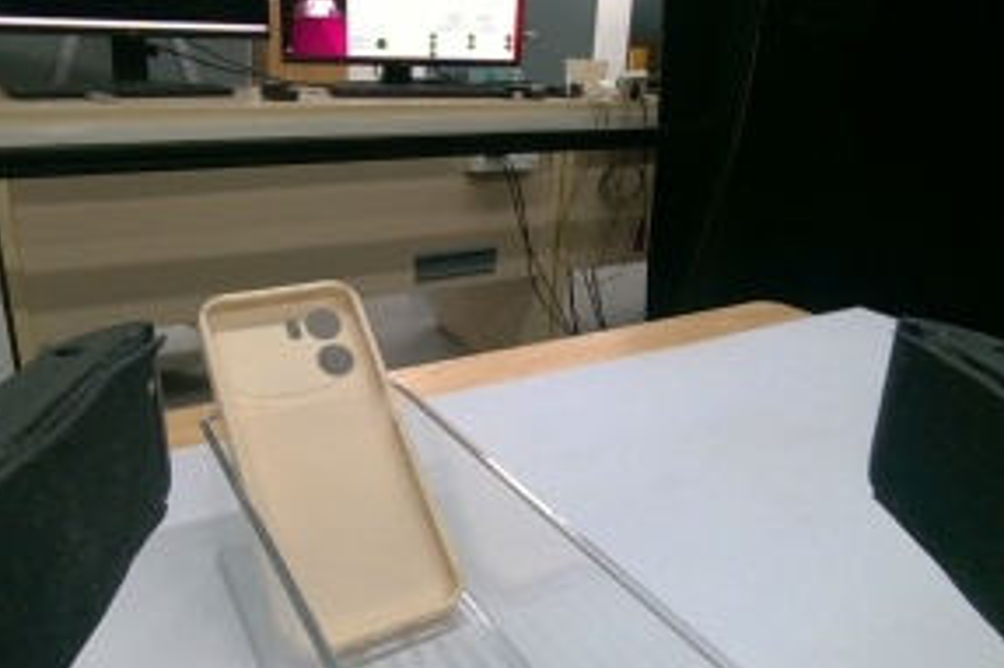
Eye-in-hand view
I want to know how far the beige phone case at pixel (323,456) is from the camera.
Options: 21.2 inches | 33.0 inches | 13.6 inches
13.6 inches
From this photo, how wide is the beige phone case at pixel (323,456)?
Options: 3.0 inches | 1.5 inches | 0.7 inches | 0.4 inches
3.0 inches
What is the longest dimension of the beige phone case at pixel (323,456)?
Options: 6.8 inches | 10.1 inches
6.8 inches
